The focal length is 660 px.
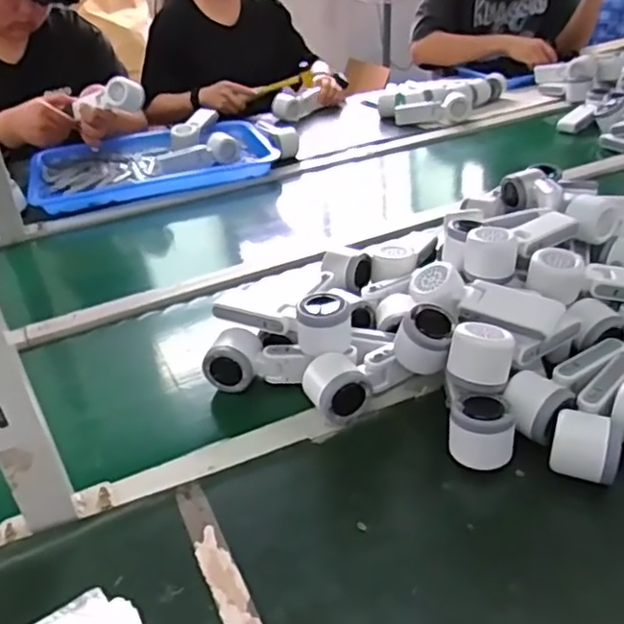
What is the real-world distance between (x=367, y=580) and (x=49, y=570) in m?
0.262

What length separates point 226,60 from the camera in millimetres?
1830

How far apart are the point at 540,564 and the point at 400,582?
11.5 cm

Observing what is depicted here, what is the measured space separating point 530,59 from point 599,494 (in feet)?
4.494

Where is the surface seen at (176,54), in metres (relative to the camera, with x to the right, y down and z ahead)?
(-0.371, -0.704, 1.794)

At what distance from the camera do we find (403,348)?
0.679 meters

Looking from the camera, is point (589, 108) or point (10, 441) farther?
point (589, 108)

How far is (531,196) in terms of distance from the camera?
3.151 feet

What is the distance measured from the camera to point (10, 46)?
1.521 meters

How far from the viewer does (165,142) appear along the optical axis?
4.626 ft

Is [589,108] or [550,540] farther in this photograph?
[589,108]

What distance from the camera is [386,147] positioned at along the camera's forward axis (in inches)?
54.79

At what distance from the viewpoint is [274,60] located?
184.1 cm

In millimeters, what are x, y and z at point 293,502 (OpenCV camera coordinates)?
(-17, 174, 598)

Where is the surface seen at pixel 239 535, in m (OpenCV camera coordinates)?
(-0.063, 0.194, 0.569)

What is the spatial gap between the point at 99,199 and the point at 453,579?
0.941 metres

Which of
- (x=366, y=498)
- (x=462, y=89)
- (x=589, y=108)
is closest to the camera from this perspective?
(x=366, y=498)

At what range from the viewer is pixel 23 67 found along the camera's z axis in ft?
5.122

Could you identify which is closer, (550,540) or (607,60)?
(550,540)

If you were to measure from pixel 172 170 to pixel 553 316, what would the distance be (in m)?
0.884

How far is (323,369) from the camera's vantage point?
672 millimetres

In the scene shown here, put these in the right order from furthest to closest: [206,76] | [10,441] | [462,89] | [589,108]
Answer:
[206,76] > [462,89] > [589,108] > [10,441]

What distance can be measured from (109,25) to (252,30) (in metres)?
0.925
